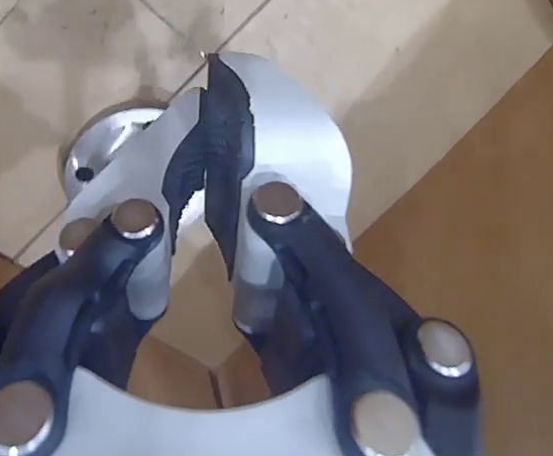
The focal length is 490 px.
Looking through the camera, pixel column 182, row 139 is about 110 millimetres away.
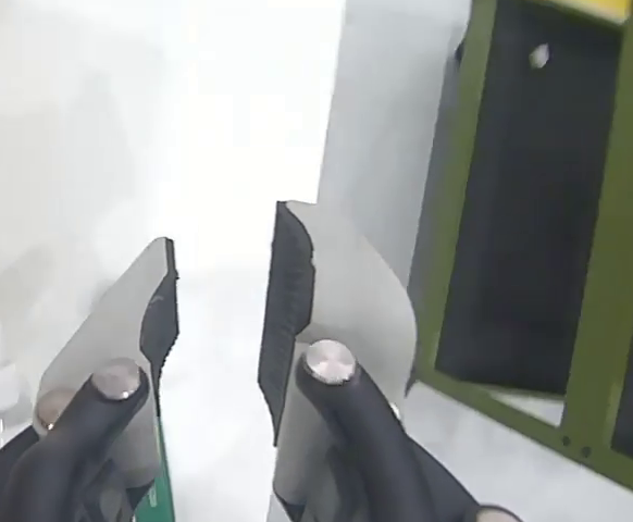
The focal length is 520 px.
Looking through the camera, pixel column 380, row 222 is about 993 millimetres away.
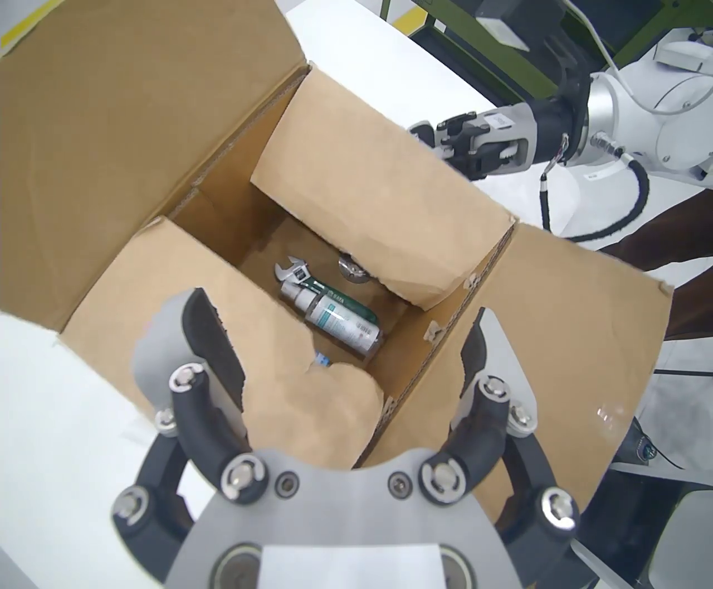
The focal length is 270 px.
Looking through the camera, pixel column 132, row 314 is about 189 millimetres away.
